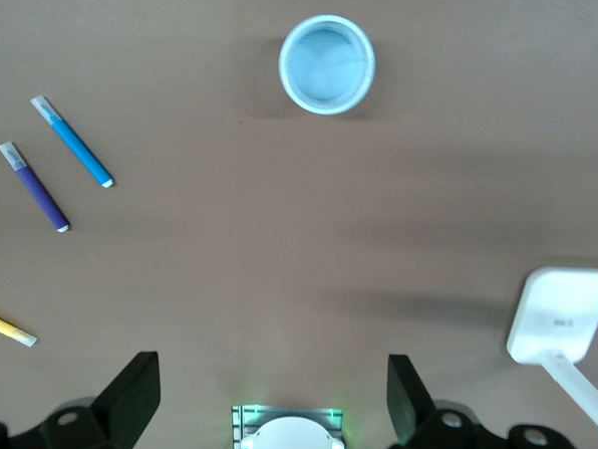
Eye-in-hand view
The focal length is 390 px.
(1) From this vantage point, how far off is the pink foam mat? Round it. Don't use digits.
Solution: no pink foam mat in this image
(2) Now find how far the pale blue cup @ [326, 63] is from the surface at [18, 35]. Round it. Don't use digits.
Solution: thirty-seven centimetres
(3) Which sits further from the lens, the surface at [293, 205] or the surface at [221, 394]?
Solution: the surface at [221, 394]
